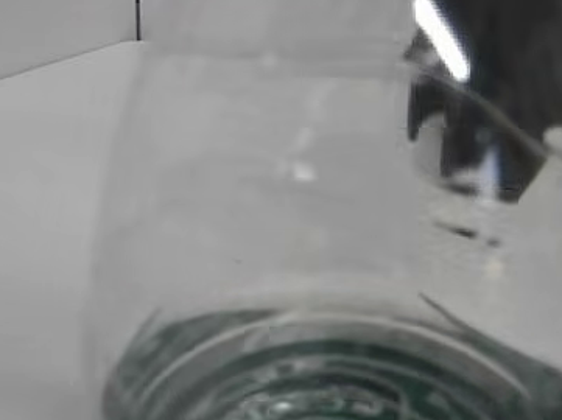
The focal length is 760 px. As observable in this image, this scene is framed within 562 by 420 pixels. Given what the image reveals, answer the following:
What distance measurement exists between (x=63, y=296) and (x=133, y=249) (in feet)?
0.148

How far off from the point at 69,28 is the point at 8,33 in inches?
3.08

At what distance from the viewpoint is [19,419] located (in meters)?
0.236

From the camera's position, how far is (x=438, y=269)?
1.122ft

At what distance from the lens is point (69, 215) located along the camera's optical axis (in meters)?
0.380

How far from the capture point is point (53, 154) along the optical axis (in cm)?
45.3

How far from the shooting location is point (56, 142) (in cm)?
47.2

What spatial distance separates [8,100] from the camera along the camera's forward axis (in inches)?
21.24

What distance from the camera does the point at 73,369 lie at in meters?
0.264

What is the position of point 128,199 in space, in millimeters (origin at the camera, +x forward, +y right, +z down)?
(386, -76, -5)

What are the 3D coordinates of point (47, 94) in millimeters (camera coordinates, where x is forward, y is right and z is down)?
(557, -165, -82)

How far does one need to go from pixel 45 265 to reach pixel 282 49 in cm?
24.4

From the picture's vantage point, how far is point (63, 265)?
0.334 m

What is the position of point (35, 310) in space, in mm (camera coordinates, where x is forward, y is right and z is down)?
(298, -93, 38)

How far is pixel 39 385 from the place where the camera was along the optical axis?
0.833ft

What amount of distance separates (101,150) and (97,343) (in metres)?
0.207

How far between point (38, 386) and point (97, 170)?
7.86 inches
